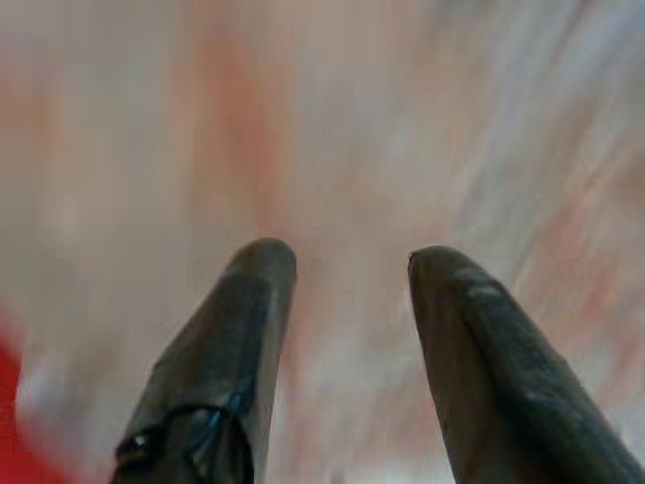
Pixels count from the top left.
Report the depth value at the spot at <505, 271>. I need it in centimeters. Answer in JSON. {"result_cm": 23.7}
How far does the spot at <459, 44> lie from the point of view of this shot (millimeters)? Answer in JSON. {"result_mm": 142}
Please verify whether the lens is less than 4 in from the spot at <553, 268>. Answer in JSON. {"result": false}
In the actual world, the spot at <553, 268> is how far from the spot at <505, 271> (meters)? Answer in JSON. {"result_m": 0.034}
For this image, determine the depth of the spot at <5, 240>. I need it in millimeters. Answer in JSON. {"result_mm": 167}
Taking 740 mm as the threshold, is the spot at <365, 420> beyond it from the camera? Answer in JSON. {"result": false}
